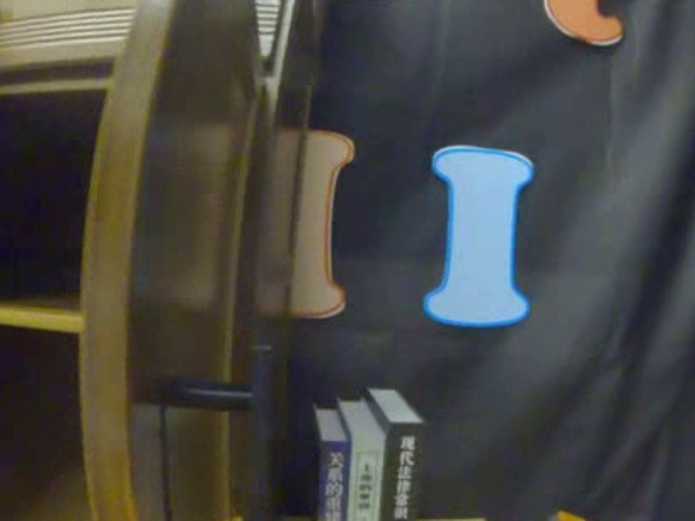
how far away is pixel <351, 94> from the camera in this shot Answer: 65.4 centimetres
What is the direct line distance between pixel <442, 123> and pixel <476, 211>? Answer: 13.4 centimetres
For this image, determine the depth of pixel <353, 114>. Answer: 65.6 centimetres
